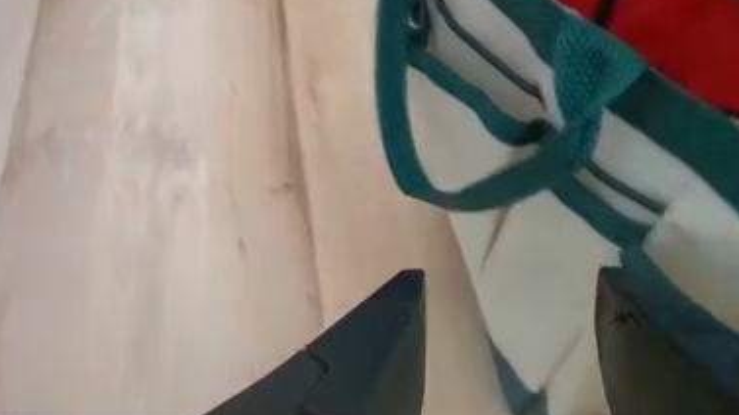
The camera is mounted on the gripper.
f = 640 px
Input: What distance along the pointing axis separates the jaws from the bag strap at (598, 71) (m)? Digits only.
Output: 0.060
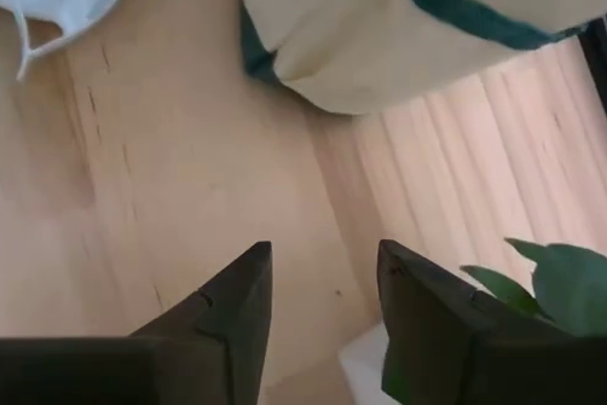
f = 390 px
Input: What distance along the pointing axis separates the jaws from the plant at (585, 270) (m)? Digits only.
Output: 0.028
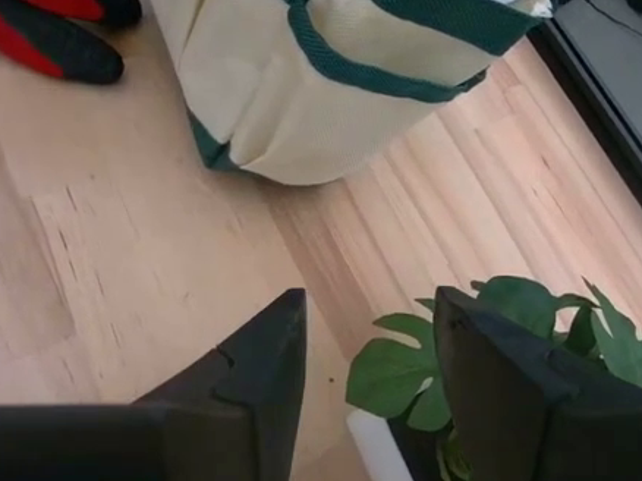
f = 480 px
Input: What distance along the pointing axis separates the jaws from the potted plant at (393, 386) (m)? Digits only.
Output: 0.027
